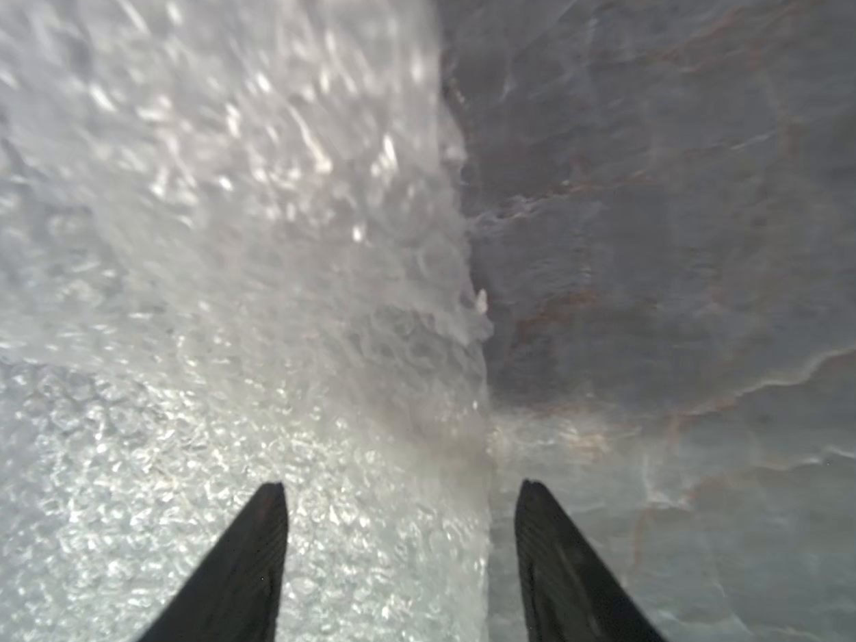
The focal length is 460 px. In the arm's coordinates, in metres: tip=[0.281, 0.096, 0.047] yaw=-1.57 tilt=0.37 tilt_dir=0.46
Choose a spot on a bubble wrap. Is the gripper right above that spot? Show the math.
Bubble wrap: pixel (104, 292)
Going straight down, the gripper lands at: (422, 423)
Gap right in the image ≈ -0.099 m
Gap up in the image ≈ 0.031 m
Image right, in the arm's axes = (cos(yaw), sin(yaw)) = (cos(-1.57), sin(-1.57)) = (0.001, -1.000)
Image up, in the arm's axes = (-sin(yaw), cos(yaw)) = (1.000, 0.001)
Move = gap right × image right + gap up × image up = -0.099 × (0.001, -1.000) + 0.031 × (1.000, 0.001) = (0.031, 0.099) m
Target = tip + move = (0.281, 0.096) + (0.031, 0.099) = (0.312, 0.195) m
Distance to move = √(0.031² + 0.099²) = 0.104 m
Lined up (within 0.02 m)? 0.104 ≥ 0.02, so no
